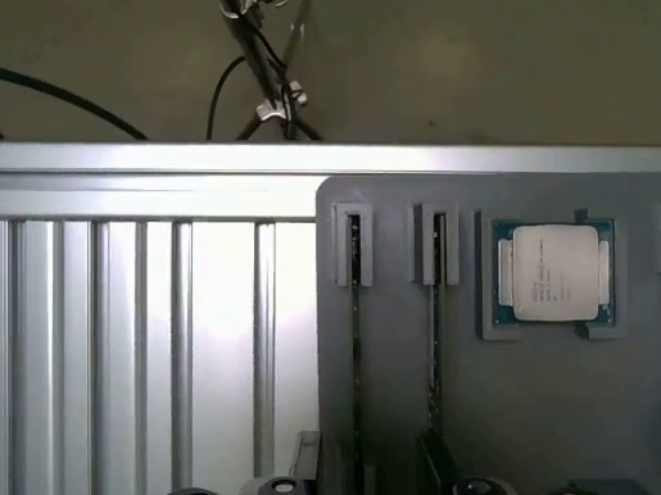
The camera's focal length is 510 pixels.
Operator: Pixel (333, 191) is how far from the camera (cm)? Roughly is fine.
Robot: 23 cm
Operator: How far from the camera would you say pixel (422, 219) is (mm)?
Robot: 214 mm
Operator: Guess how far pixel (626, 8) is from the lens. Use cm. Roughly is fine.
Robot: 110 cm
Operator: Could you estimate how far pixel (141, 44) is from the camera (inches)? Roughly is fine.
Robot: 44 in
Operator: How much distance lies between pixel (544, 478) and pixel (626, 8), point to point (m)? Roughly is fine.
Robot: 1.21 m
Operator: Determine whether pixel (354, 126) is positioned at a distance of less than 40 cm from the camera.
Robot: nope
